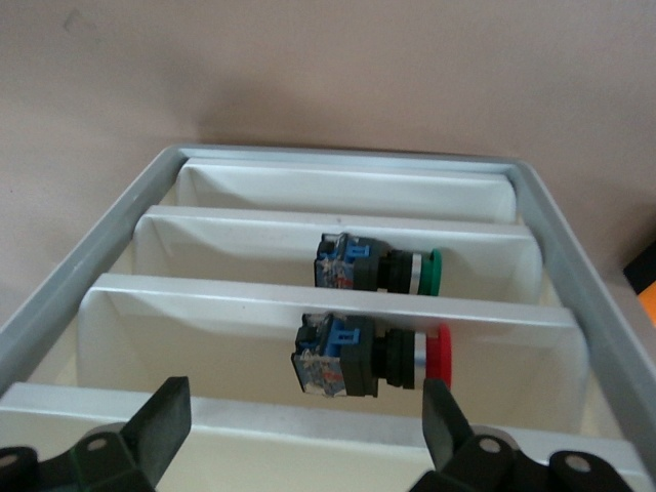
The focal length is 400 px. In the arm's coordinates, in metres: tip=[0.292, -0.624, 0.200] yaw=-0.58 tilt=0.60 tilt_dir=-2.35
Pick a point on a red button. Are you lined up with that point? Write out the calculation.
Red button: at (370, 354)
Spot straight below the gripper: (306, 400)
Error right in the picture ≈ 0.025 m
Error up in the picture ≈ -0.009 m (measured parallel to the ground, though from here the point appears above the landing spot)
Picture right, in the arm's axes = (cos(yaw), sin(yaw)) = (cos(-0.58), sin(-0.58)) = (0.836, -0.548)
Picture up, in the arm's axes = (-sin(yaw), cos(yaw)) = (0.548, 0.836)
Move = error right · picture right + error up · picture up = 0.025 · (0.836, -0.548) + (-0.009) · (0.548, 0.836) = (0.016, -0.021) m
Target = tip + move = (0.292, -0.624) + (0.016, -0.021) = (0.308, -0.645) m
Distance to move = √(0.016² + (-0.021)²) = 0.026 m
Lined up (within 0.02 m)? 0.026 ≥ 0.02, so no
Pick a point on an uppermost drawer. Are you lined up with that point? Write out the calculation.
Uppermost drawer: at (309, 435)
Spot straight below the gripper: (306, 400)
Error right in the picture ≈ 0.003 m
Error up in the picture ≈ -0.001 m
Picture right, in the arm's axes = (cos(yaw), sin(yaw)) = (cos(-0.58), sin(-0.58)) = (0.836, -0.548)
Picture up, in the arm's axes = (-sin(yaw), cos(yaw)) = (0.548, 0.836)
Move = error right · picture right + error up · picture up = 0.003 · (0.836, -0.548) + (-0.001) · (0.548, 0.836) = (0.002, -0.002) m
Target = tip + move = (0.292, -0.624) + (0.002, -0.002) = (0.294, -0.626) m
Distance to move = √(0.002² + (-0.002)²) = 0.003 m
Lined up (within 0.02 m)? 0.003 < 0.02, so yes
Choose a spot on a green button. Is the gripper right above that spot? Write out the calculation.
Green button: at (374, 269)
Spot straight below the gripper: (306, 400)
Error right in the picture ≈ 0.025 m
Error up in the picture ≈ -0.009 m (measured parallel to the ground, though from here the point appears above the landing spot)
Picture right, in the arm's axes = (cos(yaw), sin(yaw)) = (cos(-0.58), sin(-0.58)) = (0.836, -0.548)
Picture up, in the arm's axes = (-sin(yaw), cos(yaw)) = (0.548, 0.836)
Move = error right · picture right + error up · picture up = 0.025 · (0.836, -0.548) + (-0.009) · (0.548, 0.836) = (0.016, -0.021) m
Target = tip + move = (0.292, -0.624) + (0.016, -0.021) = (0.308, -0.645) m
Distance to move = √(0.016² + (-0.021)²) = 0.026 m
Lined up (within 0.02 m)? 0.026 ≥ 0.02, so no
